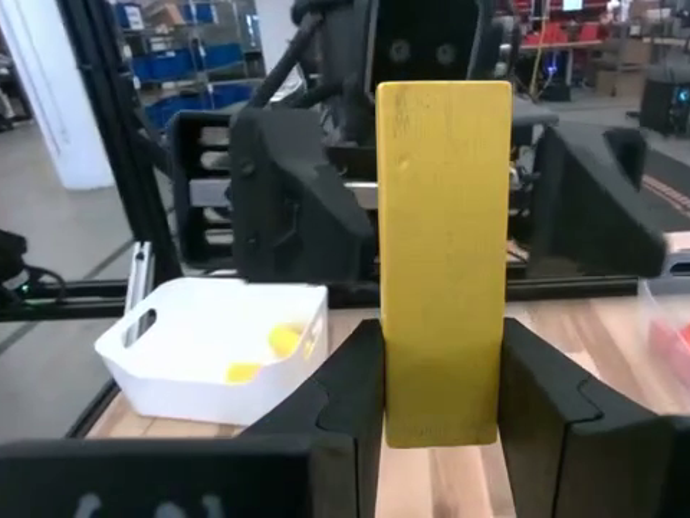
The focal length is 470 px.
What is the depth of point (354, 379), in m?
0.07
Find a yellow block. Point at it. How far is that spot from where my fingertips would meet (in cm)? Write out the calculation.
Where the fingertips would meet: at (427, 342), depth ≈ 10.9 cm
Yellow block: at (443, 120), depth ≈ 8.3 cm
Forward = object depth - fingertip depth = 8.3 - 10.9 = -2.6 cm
Right of the fingertips ≈ 0.0 cm
Down from the fingertips ≈ -4.4 cm
Straight-line distance = √(forward² + right² + down²) = √((-2.6)² + 0.0² + (-4.4)²) = 5.1 cm
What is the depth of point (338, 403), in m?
0.07
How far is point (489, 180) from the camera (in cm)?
8.5
